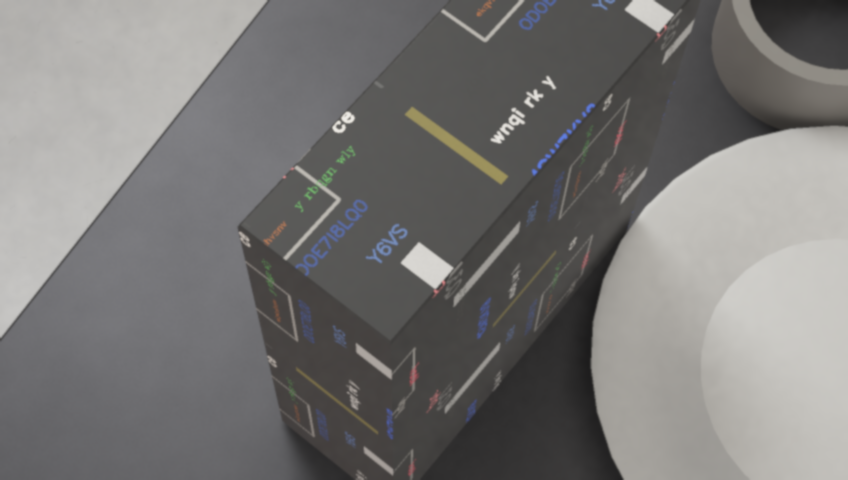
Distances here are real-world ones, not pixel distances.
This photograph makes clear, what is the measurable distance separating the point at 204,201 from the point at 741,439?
10.06 inches

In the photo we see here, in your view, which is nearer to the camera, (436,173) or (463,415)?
(436,173)

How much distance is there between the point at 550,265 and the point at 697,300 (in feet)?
0.356

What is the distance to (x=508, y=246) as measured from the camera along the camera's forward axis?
0.530 meters

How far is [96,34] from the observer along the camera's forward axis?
1563 millimetres

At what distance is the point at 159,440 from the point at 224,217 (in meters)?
0.105

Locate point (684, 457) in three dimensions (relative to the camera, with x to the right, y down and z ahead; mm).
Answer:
(107, 90, 664)

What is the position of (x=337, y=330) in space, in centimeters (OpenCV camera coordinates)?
(-2.7, 2.8, 50.7)

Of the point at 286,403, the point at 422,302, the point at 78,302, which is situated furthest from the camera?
the point at 78,302

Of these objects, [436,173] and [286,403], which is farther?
[286,403]

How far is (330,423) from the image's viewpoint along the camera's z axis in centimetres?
61.8

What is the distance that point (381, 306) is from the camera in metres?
0.483

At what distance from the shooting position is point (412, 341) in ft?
1.639

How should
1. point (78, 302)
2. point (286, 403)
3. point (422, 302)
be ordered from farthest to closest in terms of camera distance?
point (78, 302) > point (286, 403) > point (422, 302)

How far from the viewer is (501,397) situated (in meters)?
0.685

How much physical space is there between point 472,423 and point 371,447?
0.288ft

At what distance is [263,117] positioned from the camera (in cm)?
73.6

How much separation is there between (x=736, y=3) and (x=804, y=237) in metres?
0.107

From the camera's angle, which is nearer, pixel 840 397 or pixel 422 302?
pixel 422 302

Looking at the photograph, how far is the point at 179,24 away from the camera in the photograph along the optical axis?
1.569 m

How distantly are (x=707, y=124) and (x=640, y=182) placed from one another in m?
0.086

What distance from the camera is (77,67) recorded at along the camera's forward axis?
1548 mm

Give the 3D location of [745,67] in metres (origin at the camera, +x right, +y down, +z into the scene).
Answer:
(0.143, -0.077, 0.718)
